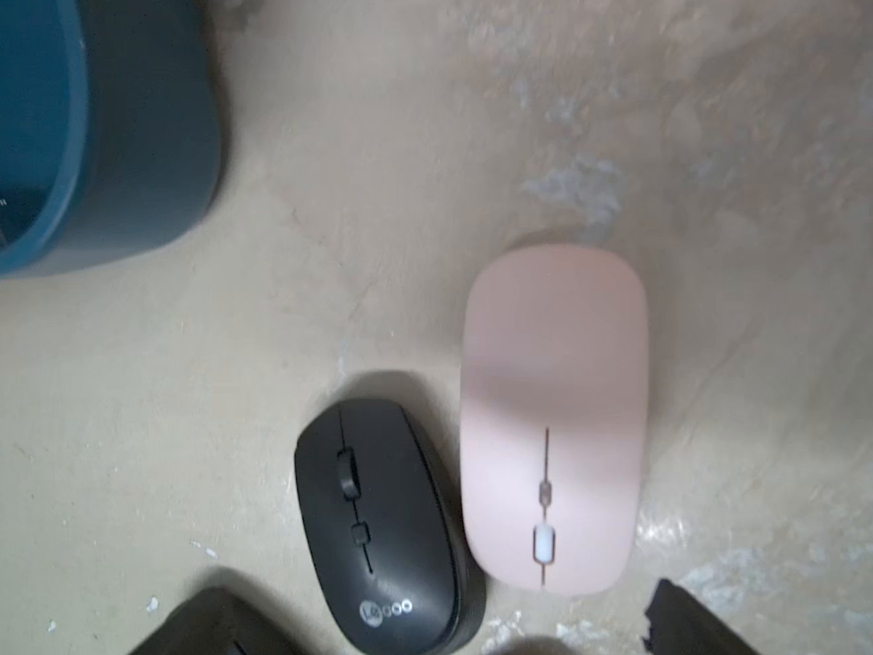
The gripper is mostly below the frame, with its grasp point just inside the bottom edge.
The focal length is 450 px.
Q: Needed: the hand-frame displacement taking the fingertips to the blue bin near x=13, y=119. Give it in cm.
A: Approximately 19 cm left, 9 cm up and 16 cm forward.
Q: Is the black mouse near x=399, y=575 less than 10 cm from the gripper's fingertips? (yes/no)
A: Yes.
